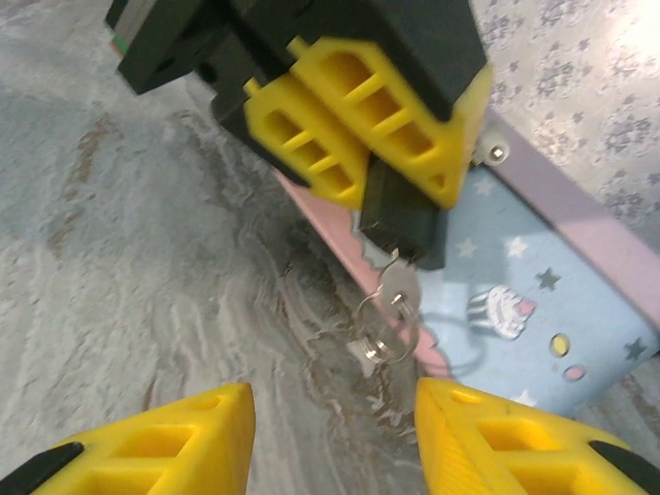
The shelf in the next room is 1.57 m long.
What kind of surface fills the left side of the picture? A grey, marble-patterned surface
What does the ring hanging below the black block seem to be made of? It seems to be made of shiny metal.
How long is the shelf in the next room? The shelf in the next room is 1.57 m long.
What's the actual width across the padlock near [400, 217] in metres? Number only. 0.020
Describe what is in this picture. A black and yellow gripper holds a dark block with a key and ring hanging from it, near a pale blue item decorated with stars, while two yellow fingers show at the bottom edge.
